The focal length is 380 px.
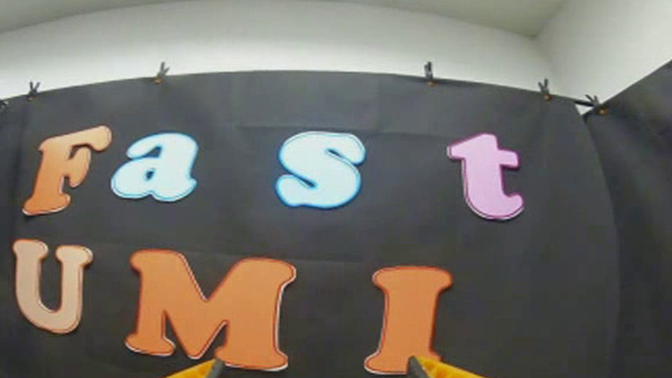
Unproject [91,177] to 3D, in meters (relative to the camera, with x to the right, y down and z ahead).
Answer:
(-0.644, -0.052, 0.868)

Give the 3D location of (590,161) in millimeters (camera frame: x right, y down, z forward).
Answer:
(771, -119, 972)

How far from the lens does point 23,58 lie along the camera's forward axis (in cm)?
189.1

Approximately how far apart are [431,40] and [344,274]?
2044 mm

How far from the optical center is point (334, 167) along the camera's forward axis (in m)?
0.897

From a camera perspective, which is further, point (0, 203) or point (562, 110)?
point (562, 110)

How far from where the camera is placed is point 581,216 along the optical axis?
2.893 feet

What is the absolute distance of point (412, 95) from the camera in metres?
1.035

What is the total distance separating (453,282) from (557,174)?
48.7cm

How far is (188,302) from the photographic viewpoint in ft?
2.378

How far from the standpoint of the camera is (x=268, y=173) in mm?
882

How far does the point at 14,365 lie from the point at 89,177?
0.629m

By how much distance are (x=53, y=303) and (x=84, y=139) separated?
1.757 feet

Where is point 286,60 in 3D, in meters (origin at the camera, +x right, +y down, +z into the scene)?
(-0.263, -0.825, 1.998)

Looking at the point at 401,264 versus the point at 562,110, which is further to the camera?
the point at 562,110

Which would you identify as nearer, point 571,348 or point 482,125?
point 571,348

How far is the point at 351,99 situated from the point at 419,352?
73.9 centimetres

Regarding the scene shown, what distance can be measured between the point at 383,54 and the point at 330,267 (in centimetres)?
174.8

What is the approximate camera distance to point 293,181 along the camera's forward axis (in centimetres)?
87.5

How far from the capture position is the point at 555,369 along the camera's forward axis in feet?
2.271

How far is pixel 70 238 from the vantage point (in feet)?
2.573
